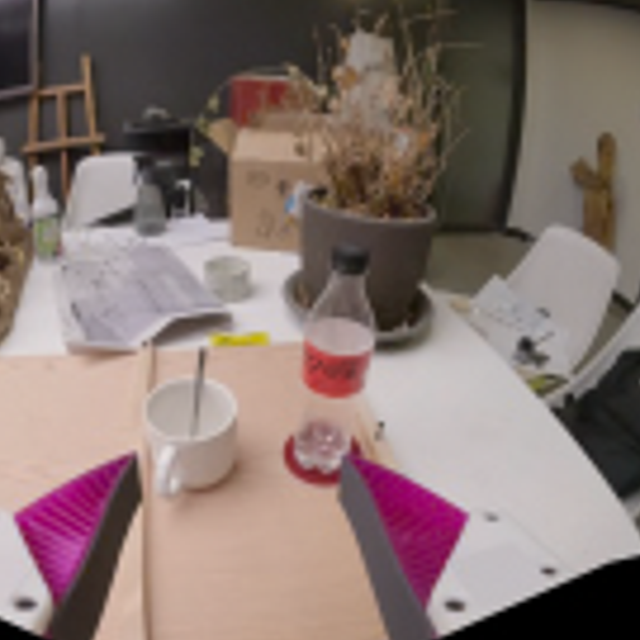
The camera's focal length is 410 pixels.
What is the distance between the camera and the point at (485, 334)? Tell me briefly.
The camera is 48.7 inches from the point at (485, 334).
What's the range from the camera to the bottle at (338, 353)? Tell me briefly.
The depth is 13.4 inches.
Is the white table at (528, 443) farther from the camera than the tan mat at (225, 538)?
Yes
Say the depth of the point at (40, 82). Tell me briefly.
I'd say 67.5 inches.
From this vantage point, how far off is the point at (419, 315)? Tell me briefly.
Looks like 28.5 inches.
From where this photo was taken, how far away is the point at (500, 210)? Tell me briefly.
Approximately 146.6 inches.
